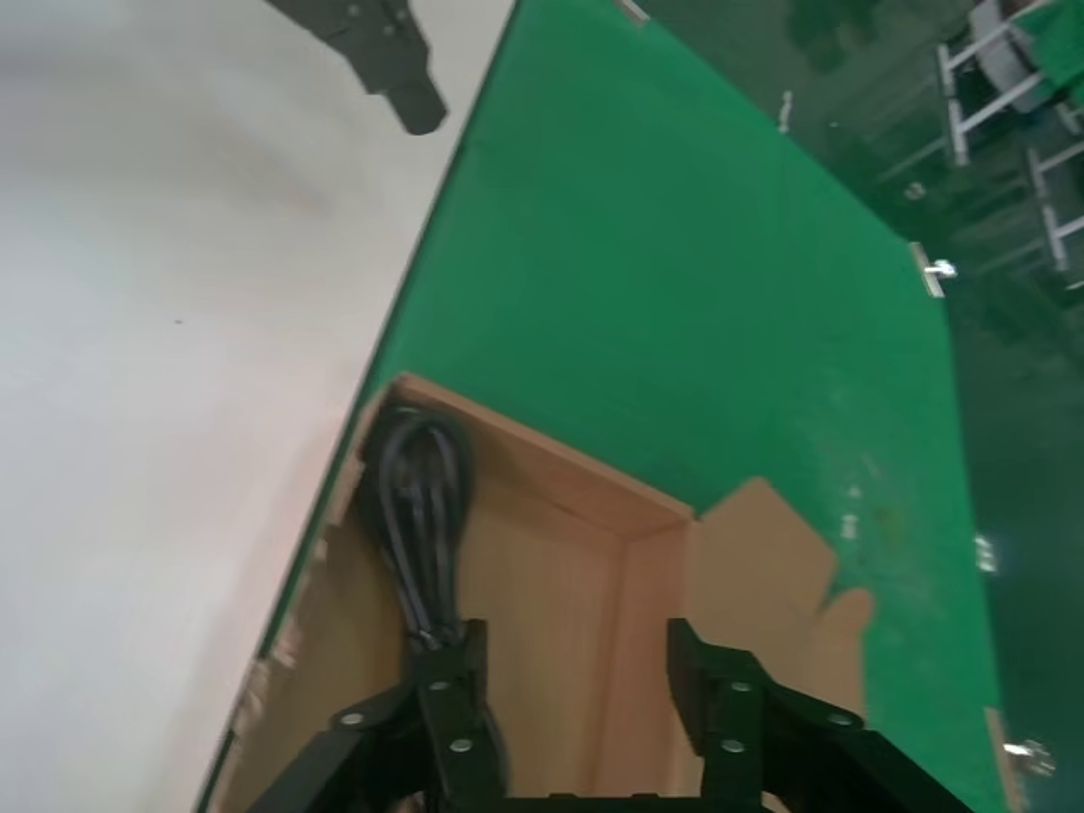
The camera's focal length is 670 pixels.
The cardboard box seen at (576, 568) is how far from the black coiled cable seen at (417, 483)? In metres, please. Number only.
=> 0.124
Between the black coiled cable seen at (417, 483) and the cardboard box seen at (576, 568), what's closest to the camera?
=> black coiled cable
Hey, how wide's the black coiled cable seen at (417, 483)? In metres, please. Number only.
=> 0.042
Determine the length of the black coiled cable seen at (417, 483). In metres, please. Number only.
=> 0.100
